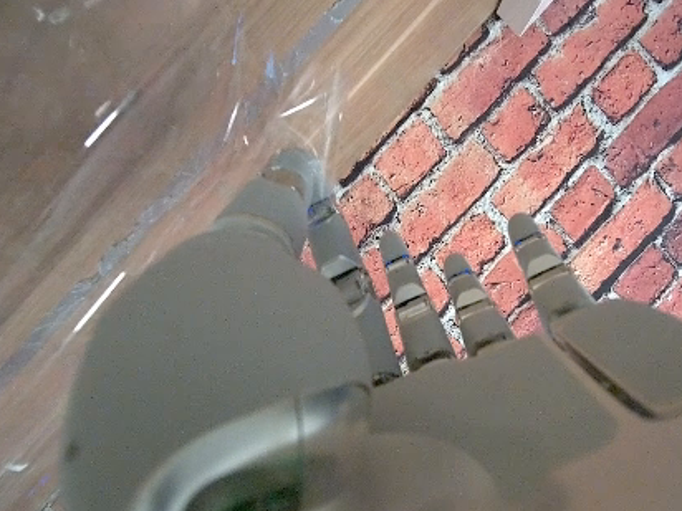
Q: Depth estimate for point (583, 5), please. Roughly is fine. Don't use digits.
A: Forty-seven centimetres
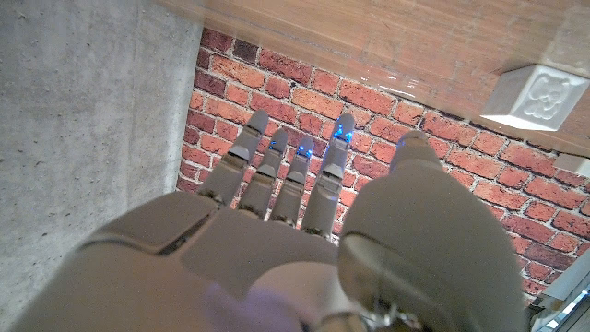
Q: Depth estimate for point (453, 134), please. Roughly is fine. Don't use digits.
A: Sixty-nine centimetres
